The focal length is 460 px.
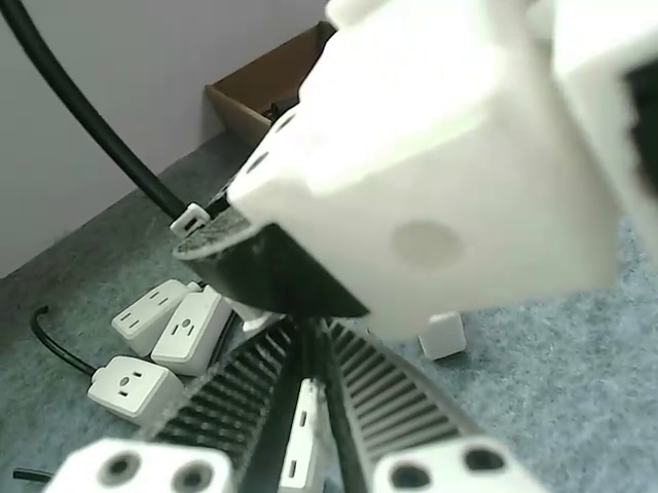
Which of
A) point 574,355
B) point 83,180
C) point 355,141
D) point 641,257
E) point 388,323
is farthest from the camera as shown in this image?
point 83,180

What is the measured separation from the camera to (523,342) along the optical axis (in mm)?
225

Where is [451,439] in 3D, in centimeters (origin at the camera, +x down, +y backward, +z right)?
(3.3, -8.0, 2.1)

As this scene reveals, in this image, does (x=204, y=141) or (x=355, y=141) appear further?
(x=204, y=141)

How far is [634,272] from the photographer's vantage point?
0.233m

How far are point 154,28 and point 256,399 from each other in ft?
1.399

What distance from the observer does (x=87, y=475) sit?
7.0 centimetres

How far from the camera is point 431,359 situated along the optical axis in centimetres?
23.2

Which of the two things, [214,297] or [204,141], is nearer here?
[214,297]

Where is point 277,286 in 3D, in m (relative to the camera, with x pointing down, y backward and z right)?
(0.007, -0.080, -0.009)

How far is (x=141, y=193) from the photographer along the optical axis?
45.5cm

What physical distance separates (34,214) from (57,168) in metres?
0.046

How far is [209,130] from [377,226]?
462 millimetres

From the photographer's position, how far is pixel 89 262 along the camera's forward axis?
1.307 feet

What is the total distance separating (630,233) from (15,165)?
45.8 centimetres

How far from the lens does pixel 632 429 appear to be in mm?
183

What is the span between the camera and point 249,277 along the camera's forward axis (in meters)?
0.081
